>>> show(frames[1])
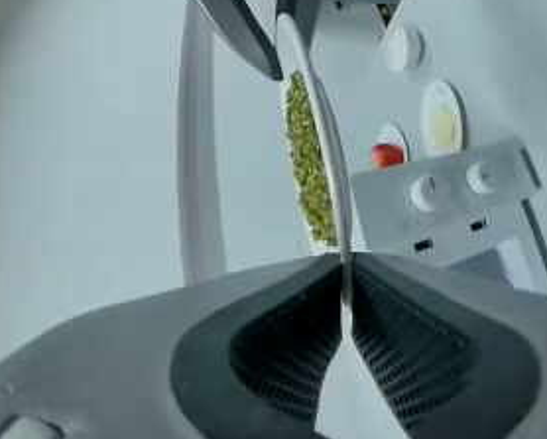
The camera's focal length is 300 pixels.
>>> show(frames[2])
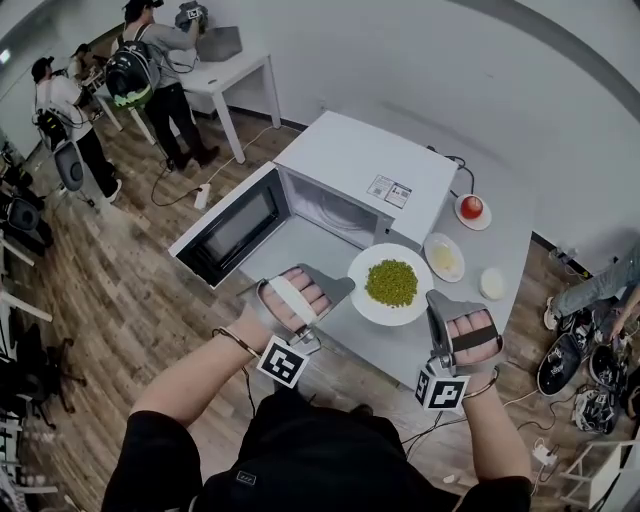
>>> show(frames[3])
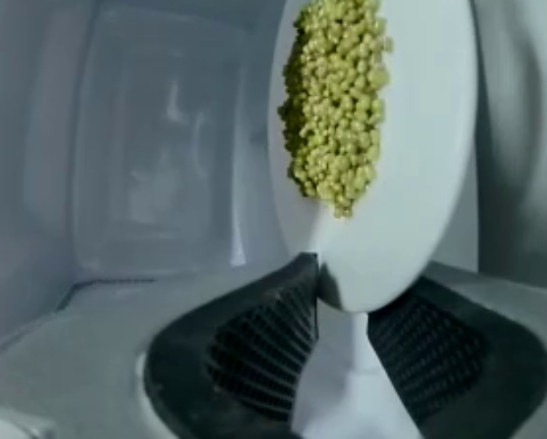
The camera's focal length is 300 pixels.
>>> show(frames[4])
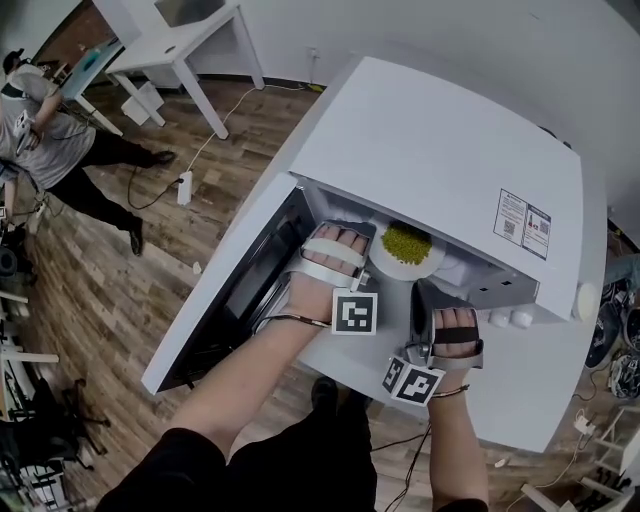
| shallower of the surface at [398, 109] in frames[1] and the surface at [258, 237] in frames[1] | surface at [398, 109] in frames[1] |
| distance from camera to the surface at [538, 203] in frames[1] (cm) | 31.2 |
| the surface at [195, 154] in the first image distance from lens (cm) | 151.4 |
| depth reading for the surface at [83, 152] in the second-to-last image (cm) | 27.0 |
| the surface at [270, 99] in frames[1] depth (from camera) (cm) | 155.8 |
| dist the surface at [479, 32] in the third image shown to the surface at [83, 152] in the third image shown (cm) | 33.1 |
